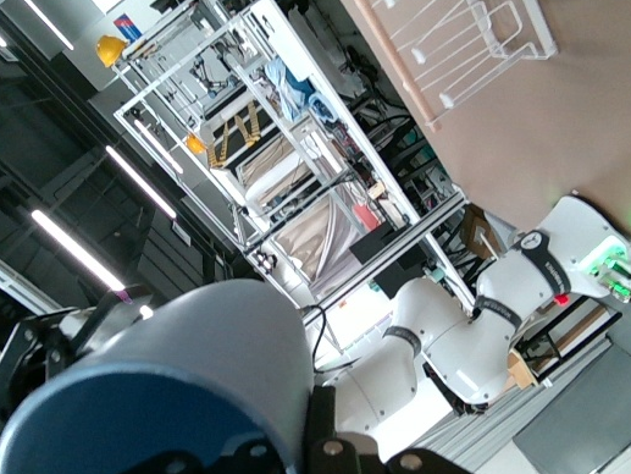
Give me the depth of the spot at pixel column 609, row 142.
It's roughly 25.1 in from the lens.
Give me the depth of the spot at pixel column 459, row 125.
It's roughly 42.3 in from the lens.
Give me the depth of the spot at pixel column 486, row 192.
It's roughly 47.9 in from the lens.
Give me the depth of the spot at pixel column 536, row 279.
It's roughly 31.7 in from the lens.
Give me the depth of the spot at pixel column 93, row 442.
It's roughly 5.8 in from the lens.
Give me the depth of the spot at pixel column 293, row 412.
It's roughly 5.0 in from the lens.
